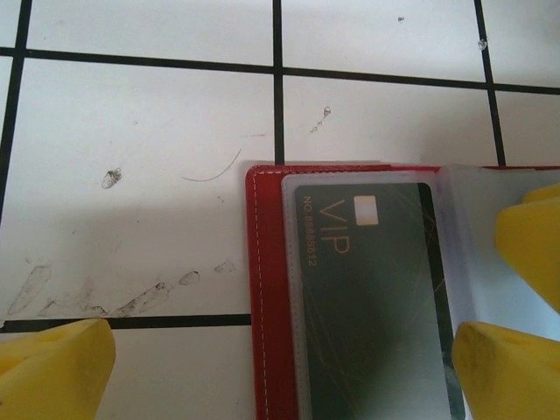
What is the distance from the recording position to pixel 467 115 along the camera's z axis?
0.506 ft

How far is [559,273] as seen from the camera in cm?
9.0

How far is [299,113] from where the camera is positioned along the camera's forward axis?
142mm

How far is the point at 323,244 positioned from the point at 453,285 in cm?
5.1

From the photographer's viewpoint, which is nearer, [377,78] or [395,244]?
[395,244]

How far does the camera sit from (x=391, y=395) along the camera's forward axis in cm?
11.7

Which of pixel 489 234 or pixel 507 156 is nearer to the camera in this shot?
pixel 489 234

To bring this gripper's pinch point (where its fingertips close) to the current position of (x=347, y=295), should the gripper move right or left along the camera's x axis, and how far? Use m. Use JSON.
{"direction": "right", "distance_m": 0.023}

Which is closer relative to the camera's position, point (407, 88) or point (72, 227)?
point (72, 227)

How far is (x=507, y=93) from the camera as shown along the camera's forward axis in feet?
0.524

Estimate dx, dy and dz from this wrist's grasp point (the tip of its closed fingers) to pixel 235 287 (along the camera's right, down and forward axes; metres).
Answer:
(-0.017, -0.007, 0.031)

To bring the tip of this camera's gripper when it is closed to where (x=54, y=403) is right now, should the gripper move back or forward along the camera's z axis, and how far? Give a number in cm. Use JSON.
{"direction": "back", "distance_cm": 2.1}

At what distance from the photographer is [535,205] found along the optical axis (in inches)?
3.88

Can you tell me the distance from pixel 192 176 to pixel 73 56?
0.067 meters

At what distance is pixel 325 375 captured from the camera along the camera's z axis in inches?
4.50

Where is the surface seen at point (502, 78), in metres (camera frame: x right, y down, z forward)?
(0.105, -0.063, 0.161)

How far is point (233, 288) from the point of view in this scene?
4.92 inches

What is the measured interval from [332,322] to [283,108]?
0.085m

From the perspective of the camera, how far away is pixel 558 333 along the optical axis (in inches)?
5.12

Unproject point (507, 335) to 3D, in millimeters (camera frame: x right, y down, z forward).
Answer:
(54, 29, 81)

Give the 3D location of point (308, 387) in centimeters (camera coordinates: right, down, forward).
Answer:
(1.0, 5.8, 11.4)

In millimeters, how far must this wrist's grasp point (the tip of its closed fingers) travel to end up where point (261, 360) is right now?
30

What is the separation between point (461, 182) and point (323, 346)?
84 millimetres

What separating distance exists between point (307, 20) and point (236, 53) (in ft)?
0.120

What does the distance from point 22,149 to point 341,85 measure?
0.414 ft
